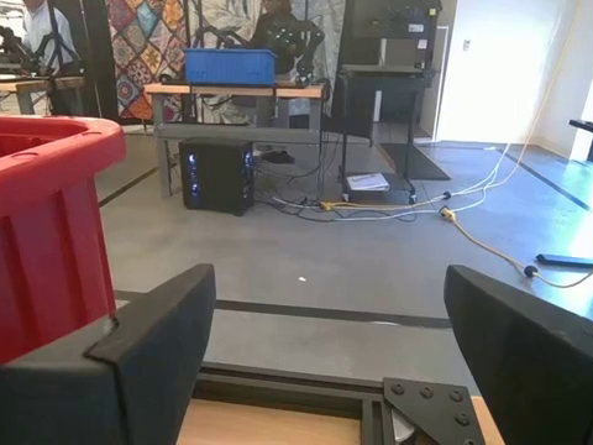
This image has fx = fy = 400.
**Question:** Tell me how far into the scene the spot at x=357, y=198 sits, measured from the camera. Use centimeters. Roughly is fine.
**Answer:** Approximately 296 centimeters

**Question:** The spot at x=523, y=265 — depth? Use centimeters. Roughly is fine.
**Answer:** Approximately 222 centimeters

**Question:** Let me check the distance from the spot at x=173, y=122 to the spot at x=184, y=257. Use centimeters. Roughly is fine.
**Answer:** Approximately 118 centimeters

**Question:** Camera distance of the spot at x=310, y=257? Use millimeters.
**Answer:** Approximately 2251 millimeters

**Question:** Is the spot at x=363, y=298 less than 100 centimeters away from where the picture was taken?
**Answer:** No

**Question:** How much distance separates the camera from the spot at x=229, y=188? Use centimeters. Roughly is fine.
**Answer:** Approximately 275 centimeters

